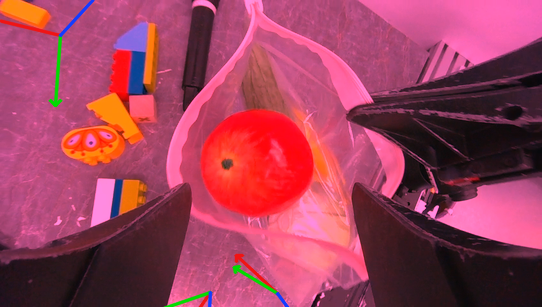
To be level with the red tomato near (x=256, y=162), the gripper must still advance 0.023m.
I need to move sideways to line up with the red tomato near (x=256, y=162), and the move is 0.010m left.
